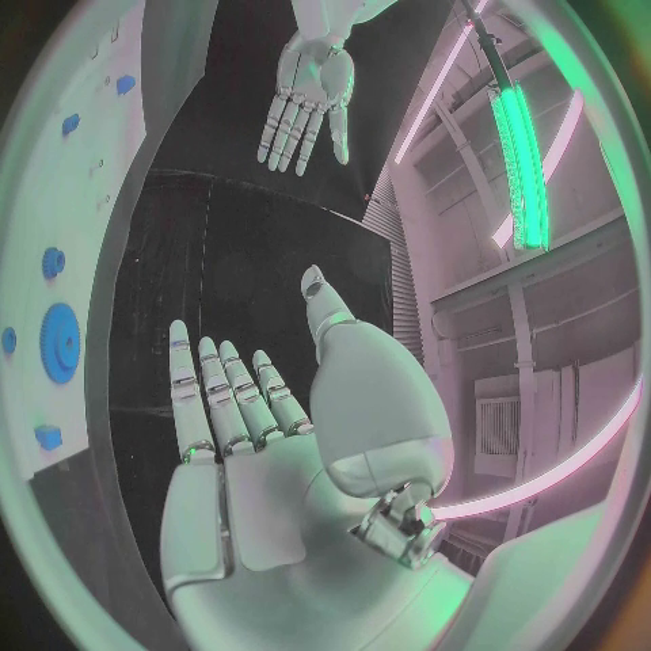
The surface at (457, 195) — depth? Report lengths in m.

~1.993 m.

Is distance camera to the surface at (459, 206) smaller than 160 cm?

No.

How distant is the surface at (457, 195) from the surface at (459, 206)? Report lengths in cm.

~14.2 cm.

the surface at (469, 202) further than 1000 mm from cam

Yes.

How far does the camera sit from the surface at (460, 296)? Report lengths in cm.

~154.5 cm.

